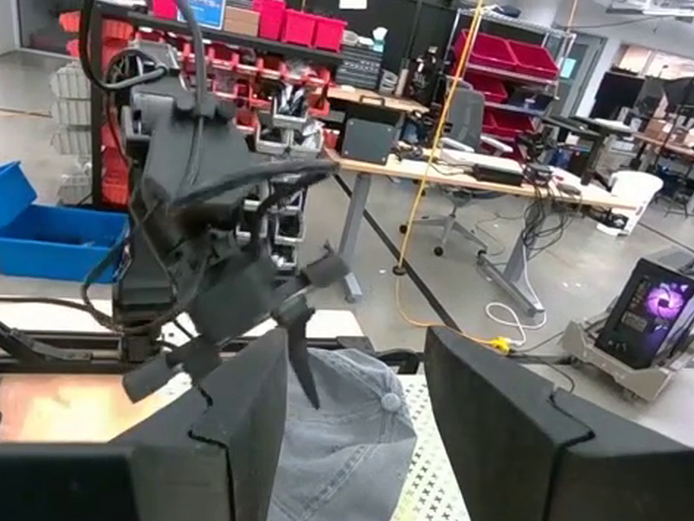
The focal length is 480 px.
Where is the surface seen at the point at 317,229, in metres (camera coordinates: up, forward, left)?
(0.237, 3.657, 0.237)

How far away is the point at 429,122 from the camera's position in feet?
10.313

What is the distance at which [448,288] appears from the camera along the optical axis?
11.060 ft

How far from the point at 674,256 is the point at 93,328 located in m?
2.782

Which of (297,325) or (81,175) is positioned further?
(81,175)

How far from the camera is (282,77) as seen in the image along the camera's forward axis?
7.568 feet

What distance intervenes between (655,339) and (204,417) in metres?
2.890

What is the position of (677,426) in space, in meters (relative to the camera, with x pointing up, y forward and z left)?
(-0.830, 2.470, -1.641)

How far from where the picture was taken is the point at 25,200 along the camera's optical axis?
2.358 metres

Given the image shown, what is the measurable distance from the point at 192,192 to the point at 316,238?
10.620 ft

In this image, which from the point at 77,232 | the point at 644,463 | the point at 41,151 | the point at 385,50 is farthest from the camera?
the point at 385,50

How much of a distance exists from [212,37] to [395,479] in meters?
2.256

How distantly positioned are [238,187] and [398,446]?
24.9cm

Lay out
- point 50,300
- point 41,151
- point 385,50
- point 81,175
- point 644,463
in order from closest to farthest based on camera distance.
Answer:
point 644,463 → point 50,300 → point 81,175 → point 41,151 → point 385,50

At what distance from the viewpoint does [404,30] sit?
559.9 centimetres

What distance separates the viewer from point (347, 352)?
0.472 meters

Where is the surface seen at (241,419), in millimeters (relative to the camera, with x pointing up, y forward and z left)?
(-21, 62, 14)

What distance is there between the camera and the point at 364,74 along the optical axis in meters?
5.475

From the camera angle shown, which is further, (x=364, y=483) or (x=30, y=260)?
(x=30, y=260)

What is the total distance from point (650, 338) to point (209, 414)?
2895mm

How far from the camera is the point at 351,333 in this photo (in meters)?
0.894

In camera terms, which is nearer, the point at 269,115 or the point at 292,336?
the point at 292,336

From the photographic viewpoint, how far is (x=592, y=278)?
413.7 centimetres
